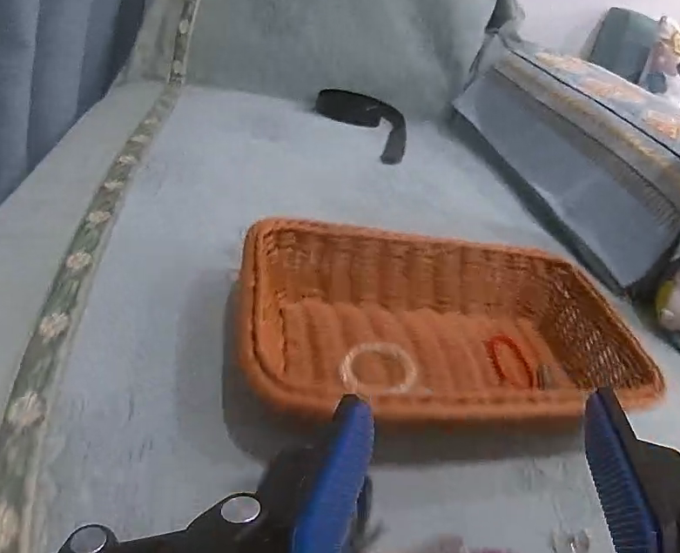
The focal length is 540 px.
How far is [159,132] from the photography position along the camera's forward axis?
748mm

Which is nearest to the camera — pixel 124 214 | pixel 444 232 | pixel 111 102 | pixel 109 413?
pixel 109 413

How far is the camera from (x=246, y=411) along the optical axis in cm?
33.1

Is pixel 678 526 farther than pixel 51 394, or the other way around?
pixel 51 394

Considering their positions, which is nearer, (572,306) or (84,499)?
(84,499)

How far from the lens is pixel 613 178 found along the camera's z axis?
2.225 ft

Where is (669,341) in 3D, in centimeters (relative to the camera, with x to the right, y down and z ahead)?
(37.6, 7.9, 53.2)

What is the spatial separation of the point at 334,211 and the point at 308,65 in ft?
1.983

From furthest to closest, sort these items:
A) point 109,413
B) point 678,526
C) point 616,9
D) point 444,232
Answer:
point 616,9
point 444,232
point 109,413
point 678,526

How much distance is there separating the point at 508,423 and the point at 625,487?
28.3 cm

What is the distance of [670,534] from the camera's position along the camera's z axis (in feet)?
0.204

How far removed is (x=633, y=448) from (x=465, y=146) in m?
1.036

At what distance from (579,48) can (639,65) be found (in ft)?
0.689

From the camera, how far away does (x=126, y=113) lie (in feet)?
2.668

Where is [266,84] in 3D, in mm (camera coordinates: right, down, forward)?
(-170, -399, 1085)

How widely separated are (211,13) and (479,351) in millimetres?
944

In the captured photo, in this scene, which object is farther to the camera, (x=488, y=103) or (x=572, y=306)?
(x=488, y=103)

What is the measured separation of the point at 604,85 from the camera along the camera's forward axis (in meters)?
0.848

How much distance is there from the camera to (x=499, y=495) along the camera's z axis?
0.302m

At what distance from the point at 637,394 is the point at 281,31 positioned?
3.316ft

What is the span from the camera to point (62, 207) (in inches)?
20.20

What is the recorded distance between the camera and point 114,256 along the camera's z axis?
45.0 cm

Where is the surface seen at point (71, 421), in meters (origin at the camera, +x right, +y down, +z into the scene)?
(-0.172, 0.087, 0.296)
